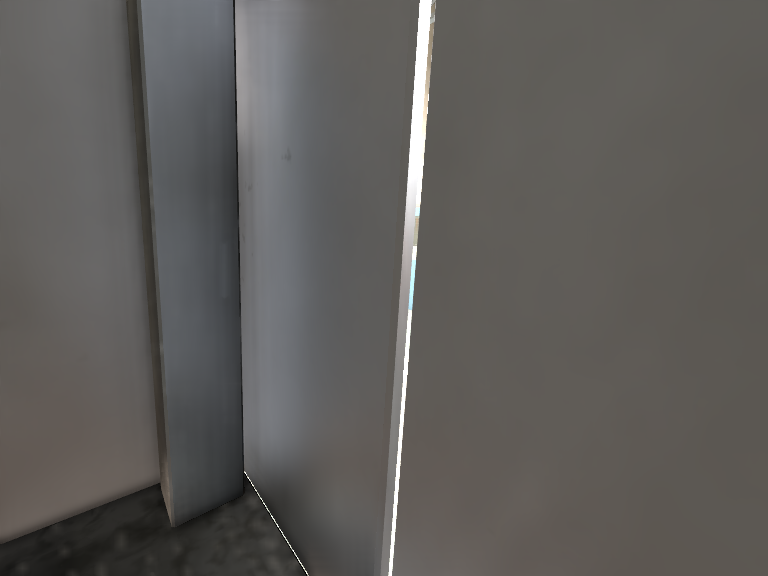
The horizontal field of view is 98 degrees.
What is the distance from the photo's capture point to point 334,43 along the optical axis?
0.266m

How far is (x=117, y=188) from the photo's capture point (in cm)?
40.3

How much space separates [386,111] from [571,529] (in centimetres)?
26.0

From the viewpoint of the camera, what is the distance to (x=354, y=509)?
0.297 m

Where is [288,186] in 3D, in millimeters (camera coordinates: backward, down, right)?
(-343, -105, -98)

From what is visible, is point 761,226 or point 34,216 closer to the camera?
point 761,226

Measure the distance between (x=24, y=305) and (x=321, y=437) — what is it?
0.361 m

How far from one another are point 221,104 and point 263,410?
1.239 ft

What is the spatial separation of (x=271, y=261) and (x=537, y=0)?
12.90 inches

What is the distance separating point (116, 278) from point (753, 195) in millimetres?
550

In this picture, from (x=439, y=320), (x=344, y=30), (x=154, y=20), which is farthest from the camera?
(x=154, y=20)

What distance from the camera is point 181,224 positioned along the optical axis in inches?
14.52

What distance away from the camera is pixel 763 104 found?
4.07 inches

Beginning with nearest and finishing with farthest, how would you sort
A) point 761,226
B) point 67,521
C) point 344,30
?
point 761,226
point 344,30
point 67,521

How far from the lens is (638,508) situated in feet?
0.447

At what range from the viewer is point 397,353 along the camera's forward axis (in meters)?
0.247

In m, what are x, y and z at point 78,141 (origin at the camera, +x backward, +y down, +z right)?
(-0.374, -0.164, -0.343)

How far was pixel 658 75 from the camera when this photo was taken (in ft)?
0.398

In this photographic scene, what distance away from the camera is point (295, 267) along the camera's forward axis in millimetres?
346

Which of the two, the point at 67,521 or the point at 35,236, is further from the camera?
the point at 67,521

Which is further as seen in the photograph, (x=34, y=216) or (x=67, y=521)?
(x=67, y=521)

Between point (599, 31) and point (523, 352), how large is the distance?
0.141 metres

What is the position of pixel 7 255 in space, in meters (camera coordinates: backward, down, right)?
(-0.354, -0.034, -0.400)
